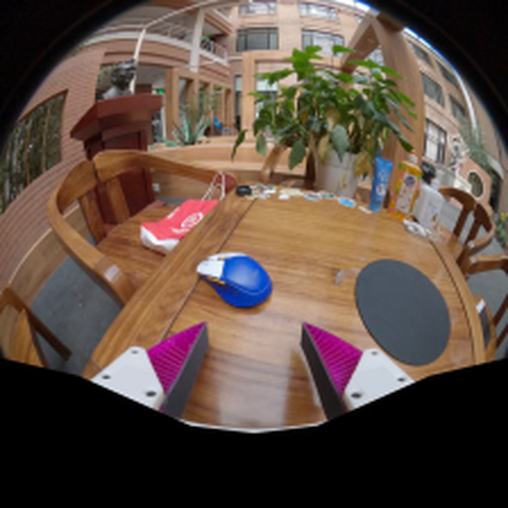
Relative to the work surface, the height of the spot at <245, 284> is 3.0 cm.
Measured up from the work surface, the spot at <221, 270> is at 3.2 cm.
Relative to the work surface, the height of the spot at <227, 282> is 2.9 cm.
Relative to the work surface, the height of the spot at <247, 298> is 1.8 cm.
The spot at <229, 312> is 0.0 cm above the work surface.
